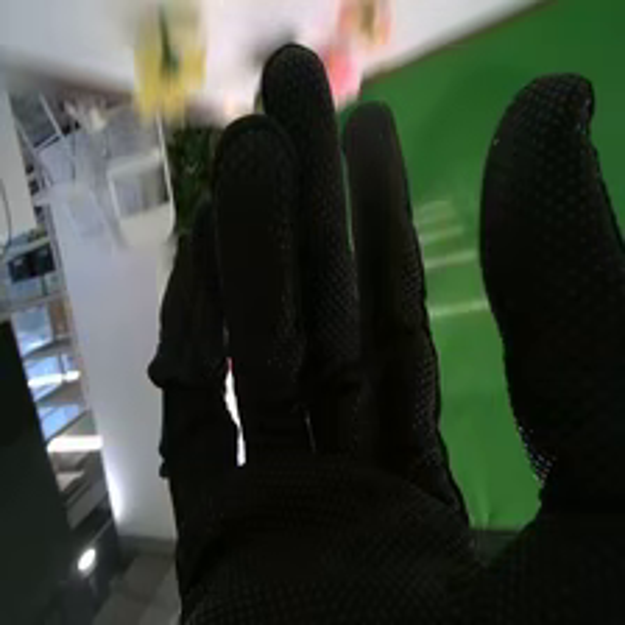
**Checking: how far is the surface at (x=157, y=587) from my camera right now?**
Around 3.12 meters.

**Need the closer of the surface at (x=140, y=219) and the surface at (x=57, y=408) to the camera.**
The surface at (x=140, y=219) is closer.

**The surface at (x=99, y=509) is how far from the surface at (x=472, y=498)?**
That's roughly 4.41 meters.

